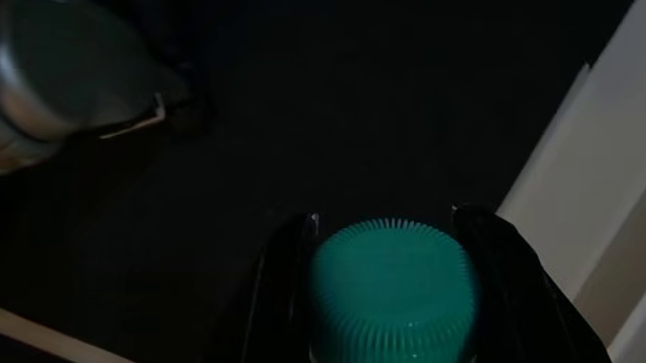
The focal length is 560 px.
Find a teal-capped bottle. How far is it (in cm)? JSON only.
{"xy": [393, 282], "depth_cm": 8.1}
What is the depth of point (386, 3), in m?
0.633
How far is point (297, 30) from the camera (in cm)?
62.8
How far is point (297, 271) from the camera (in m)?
0.089
